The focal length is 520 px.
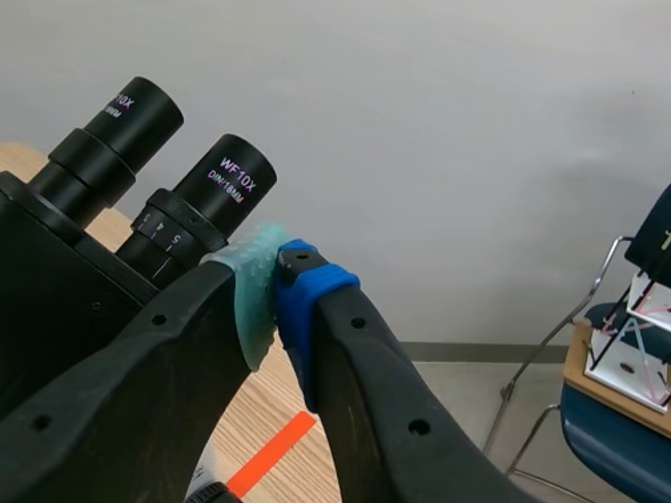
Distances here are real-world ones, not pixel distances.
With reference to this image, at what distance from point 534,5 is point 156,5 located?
0.687 metres

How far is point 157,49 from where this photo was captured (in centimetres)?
96.8

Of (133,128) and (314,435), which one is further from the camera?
(314,435)

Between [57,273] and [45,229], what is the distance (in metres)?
0.014

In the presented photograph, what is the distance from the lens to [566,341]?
152.6 cm

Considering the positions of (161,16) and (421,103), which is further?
(421,103)

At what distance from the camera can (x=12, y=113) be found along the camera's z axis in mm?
1032

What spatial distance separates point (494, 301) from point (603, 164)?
454mm

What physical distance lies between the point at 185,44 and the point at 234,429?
0.749 meters

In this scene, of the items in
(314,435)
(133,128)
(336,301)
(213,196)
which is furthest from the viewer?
(314,435)

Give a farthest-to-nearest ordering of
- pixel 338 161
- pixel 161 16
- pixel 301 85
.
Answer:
pixel 338 161 → pixel 301 85 → pixel 161 16

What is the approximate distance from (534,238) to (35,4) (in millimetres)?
1175

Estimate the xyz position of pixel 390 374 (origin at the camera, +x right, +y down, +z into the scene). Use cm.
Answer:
(0.8, 1.8, 7.6)

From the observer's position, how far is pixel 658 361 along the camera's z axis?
42.33 inches

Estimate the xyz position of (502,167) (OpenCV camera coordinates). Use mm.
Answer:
(371, -188, 1165)

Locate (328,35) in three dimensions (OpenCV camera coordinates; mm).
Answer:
(-14, -404, 968)

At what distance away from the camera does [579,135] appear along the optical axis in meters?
1.120

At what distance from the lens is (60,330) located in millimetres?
162

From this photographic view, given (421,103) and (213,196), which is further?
(421,103)

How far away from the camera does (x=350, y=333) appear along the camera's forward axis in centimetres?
8.7

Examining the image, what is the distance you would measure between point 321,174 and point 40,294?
3.349 feet

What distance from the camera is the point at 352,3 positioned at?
93.4cm

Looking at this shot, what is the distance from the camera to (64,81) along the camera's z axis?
0.995 meters
